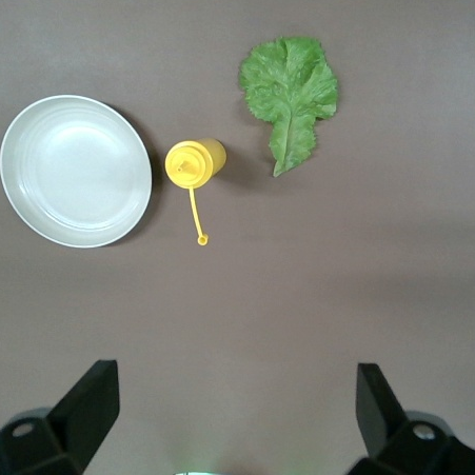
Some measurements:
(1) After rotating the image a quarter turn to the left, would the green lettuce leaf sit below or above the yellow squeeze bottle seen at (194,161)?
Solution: Above
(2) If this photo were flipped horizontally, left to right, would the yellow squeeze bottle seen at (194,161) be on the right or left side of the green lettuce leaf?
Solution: Right
